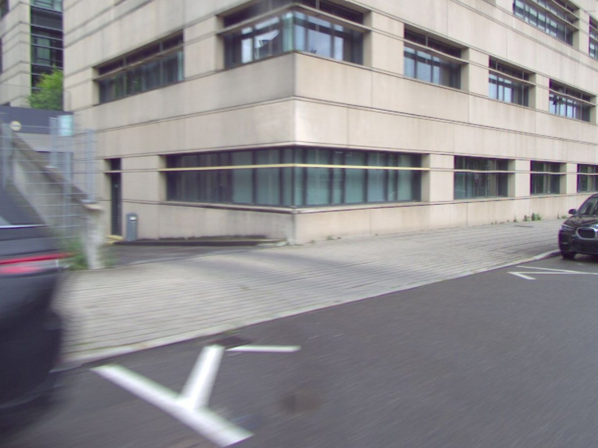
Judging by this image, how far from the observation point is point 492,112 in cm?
2180

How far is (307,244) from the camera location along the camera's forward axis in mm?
12746

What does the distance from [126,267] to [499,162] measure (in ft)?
65.1

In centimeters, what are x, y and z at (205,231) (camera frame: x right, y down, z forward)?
(-313, 27, 1633)

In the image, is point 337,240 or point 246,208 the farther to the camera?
point 246,208

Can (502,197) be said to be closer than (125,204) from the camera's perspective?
No

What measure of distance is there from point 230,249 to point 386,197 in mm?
7362

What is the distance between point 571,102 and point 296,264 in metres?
27.4

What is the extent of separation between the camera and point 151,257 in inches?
418

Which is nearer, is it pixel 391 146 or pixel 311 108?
pixel 311 108

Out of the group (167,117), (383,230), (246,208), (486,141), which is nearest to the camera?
(246,208)

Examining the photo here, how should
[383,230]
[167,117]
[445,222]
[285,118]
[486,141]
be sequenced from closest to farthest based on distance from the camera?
1. [285,118]
2. [383,230]
3. [167,117]
4. [445,222]
5. [486,141]

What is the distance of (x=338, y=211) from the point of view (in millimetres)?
14738

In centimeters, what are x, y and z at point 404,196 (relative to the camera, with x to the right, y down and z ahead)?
(375, -98, 1845)

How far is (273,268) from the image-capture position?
9251 millimetres

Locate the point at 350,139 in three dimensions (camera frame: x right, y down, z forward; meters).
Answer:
(1.51, -2.44, 14.98)

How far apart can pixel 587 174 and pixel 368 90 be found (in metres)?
23.9

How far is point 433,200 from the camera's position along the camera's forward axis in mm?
18609

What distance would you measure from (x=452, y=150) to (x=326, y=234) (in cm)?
775

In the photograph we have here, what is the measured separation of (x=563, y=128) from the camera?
2801 centimetres

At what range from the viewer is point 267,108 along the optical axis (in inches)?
547

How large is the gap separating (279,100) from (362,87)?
3050mm

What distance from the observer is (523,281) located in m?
8.92
